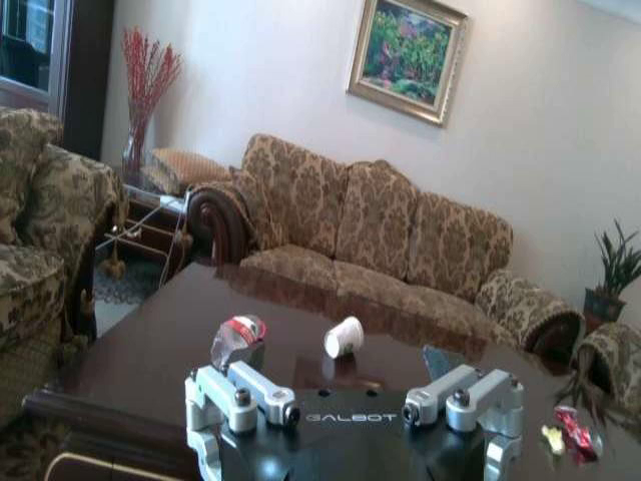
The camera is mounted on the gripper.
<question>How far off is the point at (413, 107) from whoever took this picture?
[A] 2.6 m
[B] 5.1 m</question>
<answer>[A] 2.6 m</answer>
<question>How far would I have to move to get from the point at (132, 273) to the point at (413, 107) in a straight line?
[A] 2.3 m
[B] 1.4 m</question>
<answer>[A] 2.3 m</answer>
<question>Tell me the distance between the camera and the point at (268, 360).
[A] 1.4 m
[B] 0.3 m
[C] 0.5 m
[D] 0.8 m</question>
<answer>[D] 0.8 m</answer>
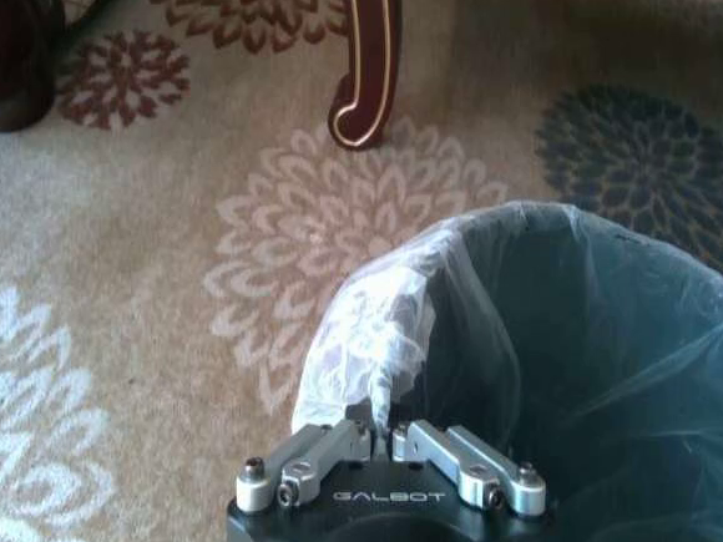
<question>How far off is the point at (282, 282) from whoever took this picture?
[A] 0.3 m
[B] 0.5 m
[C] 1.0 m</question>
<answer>[B] 0.5 m</answer>
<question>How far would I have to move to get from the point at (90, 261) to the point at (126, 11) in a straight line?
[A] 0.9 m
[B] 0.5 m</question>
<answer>[B] 0.5 m</answer>
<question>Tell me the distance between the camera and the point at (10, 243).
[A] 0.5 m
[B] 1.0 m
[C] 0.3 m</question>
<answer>[A] 0.5 m</answer>
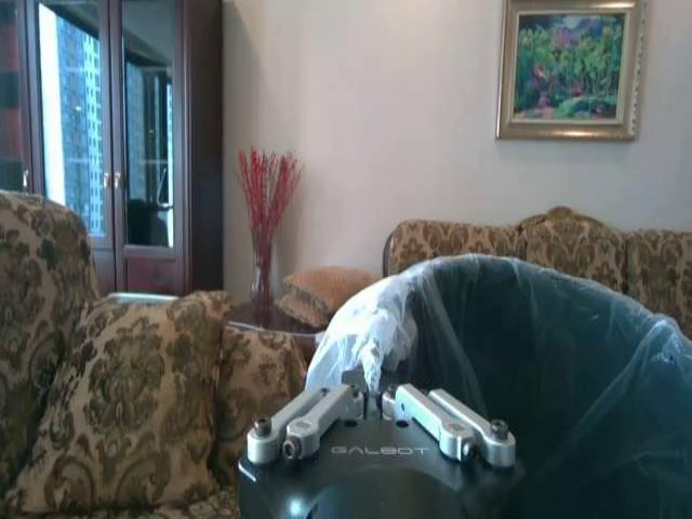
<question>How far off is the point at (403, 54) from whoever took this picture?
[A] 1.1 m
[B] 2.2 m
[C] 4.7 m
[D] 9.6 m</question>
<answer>[B] 2.2 m</answer>
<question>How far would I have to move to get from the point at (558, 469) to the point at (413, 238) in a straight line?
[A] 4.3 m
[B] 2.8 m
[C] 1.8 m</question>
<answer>[C] 1.8 m</answer>
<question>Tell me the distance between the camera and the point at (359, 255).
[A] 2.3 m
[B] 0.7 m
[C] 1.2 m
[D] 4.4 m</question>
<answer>[A] 2.3 m</answer>
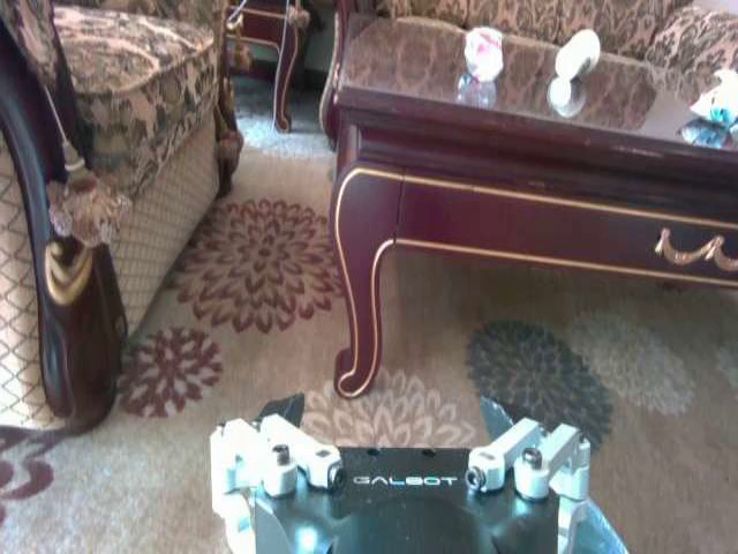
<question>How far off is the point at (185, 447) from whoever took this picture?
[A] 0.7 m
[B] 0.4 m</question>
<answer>[A] 0.7 m</answer>
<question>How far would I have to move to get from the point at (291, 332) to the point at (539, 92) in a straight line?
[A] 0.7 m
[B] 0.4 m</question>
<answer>[A] 0.7 m</answer>
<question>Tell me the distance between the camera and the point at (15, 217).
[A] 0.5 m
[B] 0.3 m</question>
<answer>[A] 0.5 m</answer>
